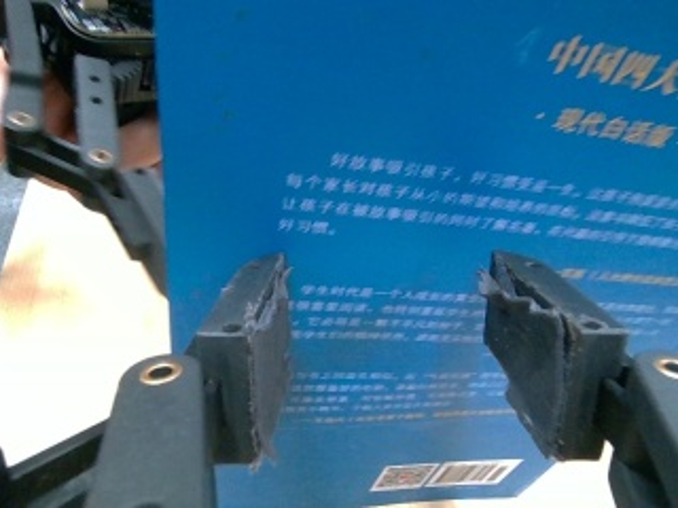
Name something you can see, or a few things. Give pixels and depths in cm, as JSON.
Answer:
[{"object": "book", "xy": [471, 191], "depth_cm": 10.7}]

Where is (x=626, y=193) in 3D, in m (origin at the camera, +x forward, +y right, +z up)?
(0.112, 0.071, 0.015)

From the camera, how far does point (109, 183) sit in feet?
0.462

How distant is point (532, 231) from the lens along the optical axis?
96mm

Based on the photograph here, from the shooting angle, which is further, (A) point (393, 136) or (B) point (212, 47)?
(A) point (393, 136)

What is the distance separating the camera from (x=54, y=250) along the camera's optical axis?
0.317 m

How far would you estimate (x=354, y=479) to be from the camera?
0.656 feet

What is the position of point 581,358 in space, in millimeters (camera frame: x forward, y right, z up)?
(69, 37, -16)

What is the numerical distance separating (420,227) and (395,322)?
25 mm

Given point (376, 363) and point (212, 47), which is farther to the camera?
point (376, 363)

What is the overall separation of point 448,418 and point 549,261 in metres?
0.093

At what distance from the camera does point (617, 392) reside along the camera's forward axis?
0.068 m

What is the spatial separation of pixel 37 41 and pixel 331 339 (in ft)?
0.442

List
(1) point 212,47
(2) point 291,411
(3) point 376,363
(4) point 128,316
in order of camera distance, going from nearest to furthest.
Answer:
(1) point 212,47 → (3) point 376,363 → (2) point 291,411 → (4) point 128,316

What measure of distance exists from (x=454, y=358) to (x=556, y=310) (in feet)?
0.233

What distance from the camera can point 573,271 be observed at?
110 millimetres

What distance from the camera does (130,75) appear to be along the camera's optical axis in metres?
0.172

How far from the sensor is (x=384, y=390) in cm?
15.5
